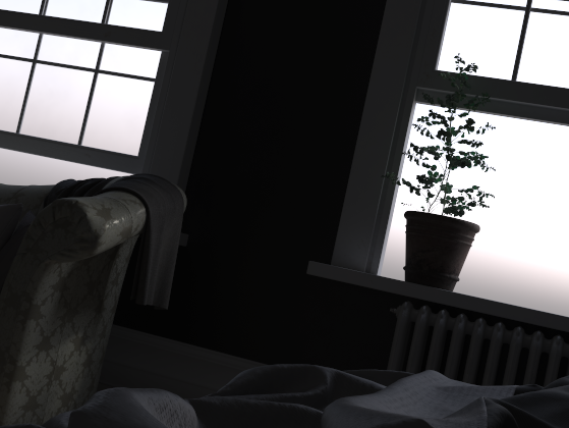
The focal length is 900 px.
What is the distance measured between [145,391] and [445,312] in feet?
11.6

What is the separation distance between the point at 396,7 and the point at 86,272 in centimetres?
217

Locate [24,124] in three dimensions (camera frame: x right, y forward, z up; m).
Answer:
(-1.56, 5.35, 0.53)

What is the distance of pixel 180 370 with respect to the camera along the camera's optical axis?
4.92 metres

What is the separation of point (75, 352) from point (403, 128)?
2.01 meters

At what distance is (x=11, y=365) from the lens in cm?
336

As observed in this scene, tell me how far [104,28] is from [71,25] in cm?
21

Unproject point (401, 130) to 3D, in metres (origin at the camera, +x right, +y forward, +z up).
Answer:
(0.60, 4.65, 0.43)

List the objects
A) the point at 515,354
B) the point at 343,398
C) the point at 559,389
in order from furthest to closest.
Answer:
the point at 515,354 > the point at 559,389 > the point at 343,398

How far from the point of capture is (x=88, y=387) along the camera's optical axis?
3.94 metres

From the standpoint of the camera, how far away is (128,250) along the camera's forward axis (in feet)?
13.2

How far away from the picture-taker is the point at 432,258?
171 inches

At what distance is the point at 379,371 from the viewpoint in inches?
78.3

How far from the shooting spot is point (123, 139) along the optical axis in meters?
5.16

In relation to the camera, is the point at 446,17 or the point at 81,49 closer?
the point at 446,17

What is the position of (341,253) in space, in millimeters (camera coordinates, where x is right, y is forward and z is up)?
(290, 4632, -200)

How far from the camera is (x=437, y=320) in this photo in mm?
4241

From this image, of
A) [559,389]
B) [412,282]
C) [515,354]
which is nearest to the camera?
[559,389]

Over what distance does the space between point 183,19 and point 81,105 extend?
0.80m

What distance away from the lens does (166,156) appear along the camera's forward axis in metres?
4.96

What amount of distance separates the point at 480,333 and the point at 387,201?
33.3 inches

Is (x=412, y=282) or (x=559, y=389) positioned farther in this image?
(x=412, y=282)

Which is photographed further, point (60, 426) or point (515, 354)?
point (515, 354)
